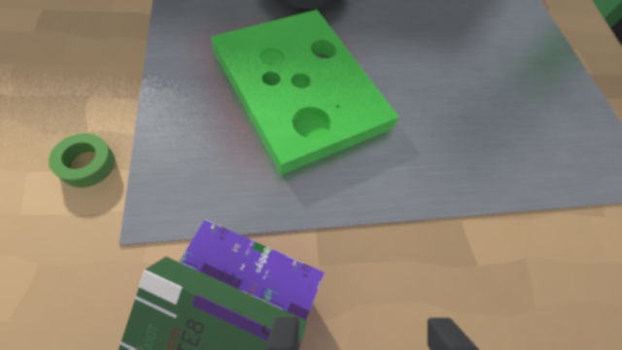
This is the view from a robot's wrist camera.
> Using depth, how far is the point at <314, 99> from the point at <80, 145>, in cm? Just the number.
25.9
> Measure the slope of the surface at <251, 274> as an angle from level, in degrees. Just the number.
0
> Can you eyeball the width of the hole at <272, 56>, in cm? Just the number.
3.1
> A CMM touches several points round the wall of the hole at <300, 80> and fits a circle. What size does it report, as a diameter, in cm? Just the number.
2.5
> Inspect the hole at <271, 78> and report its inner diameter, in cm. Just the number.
2.3
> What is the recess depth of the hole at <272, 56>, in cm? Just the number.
0.5
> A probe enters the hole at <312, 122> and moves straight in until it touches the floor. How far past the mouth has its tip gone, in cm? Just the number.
1.3
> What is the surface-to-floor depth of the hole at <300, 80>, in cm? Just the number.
1.2
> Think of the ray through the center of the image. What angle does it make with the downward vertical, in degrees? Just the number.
29
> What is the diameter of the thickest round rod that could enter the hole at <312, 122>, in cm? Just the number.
4.6
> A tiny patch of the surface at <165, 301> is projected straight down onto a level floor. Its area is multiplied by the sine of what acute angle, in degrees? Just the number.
52
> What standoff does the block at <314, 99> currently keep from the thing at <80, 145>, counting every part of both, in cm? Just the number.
15.4
